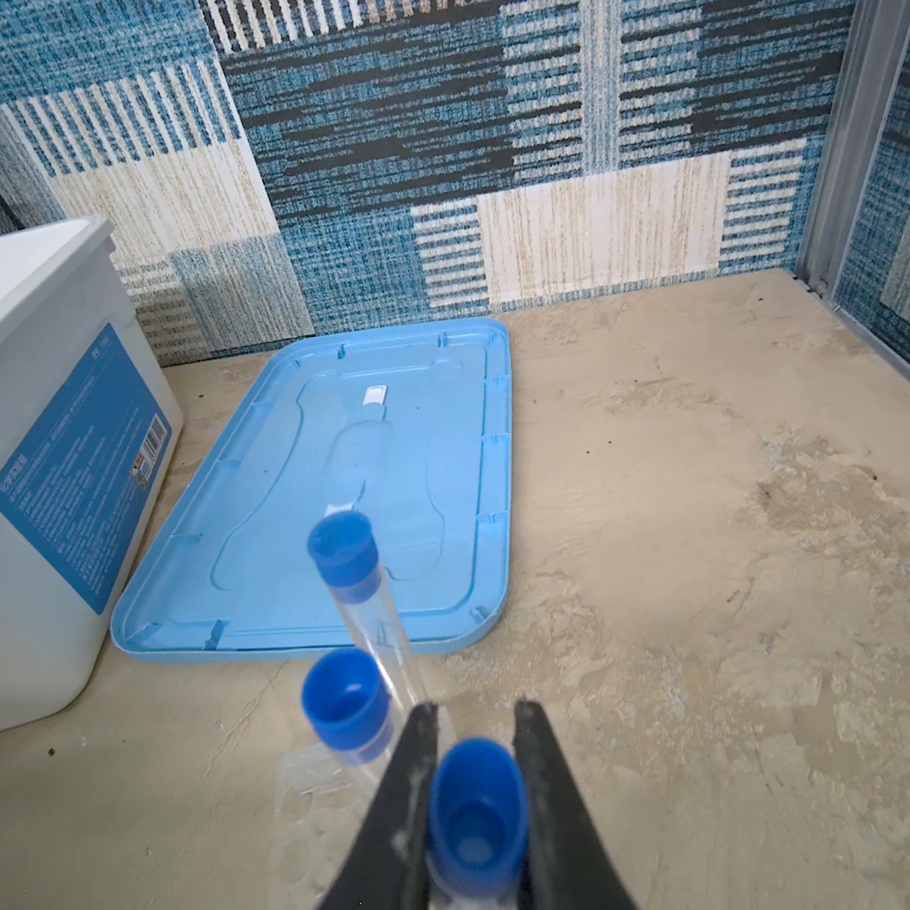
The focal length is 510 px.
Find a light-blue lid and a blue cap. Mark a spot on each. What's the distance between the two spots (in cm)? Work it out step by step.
Light-blue lid: pixel (371, 422), depth: about 43.5 cm
Blue cap: pixel (477, 794), depth: about 7.9 cm
Difference across the image: about 11.4 cm
Depth difference = 43.5 - 7.9 = 35.6 cm
Straight-line distance = sqrt(difference across the image^2 + depth difference^2) = sqrt(11.4^2 + 35.6^2) = 37.4 cm
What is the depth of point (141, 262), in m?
0.563
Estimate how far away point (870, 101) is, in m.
0.454
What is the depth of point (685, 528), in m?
0.316
